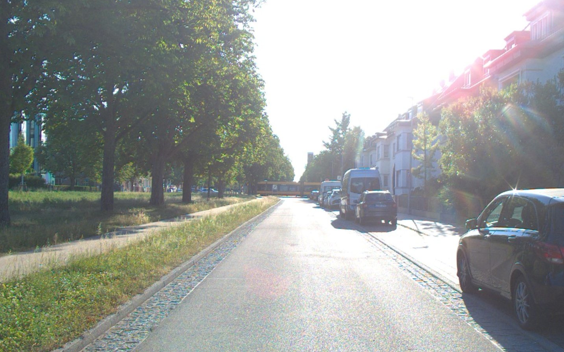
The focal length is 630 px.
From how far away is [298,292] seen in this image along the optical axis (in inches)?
368

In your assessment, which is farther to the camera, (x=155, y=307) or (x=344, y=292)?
(x=344, y=292)

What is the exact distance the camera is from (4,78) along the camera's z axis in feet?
56.4

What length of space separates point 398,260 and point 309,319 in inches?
301

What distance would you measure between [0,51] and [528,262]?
14.5 metres

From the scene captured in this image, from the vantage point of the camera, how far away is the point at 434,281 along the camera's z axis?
1119 cm

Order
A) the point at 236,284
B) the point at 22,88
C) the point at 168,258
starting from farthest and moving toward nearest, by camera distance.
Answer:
the point at 22,88
the point at 168,258
the point at 236,284

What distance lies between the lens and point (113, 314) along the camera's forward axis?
7.55 metres

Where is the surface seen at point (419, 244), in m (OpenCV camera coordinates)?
(4.03, 1.92, 18.40)

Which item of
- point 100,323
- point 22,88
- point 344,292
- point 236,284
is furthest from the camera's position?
point 22,88

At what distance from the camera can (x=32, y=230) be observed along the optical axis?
1658cm

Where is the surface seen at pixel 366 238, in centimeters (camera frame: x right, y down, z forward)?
(288, 203, 2159)

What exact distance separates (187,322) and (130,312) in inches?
45.4

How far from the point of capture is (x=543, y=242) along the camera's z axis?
6.92 metres

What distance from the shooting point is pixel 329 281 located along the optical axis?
10637 mm

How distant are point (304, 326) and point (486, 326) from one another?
224 centimetres

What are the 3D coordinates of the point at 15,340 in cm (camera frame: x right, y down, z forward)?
(-248, 146, 597)

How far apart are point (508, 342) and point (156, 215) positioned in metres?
24.8

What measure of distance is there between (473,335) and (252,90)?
31.7 meters

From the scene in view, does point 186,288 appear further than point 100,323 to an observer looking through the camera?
Yes

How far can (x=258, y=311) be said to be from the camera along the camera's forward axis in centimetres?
794

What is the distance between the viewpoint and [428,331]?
697cm

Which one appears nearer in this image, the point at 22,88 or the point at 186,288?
the point at 186,288
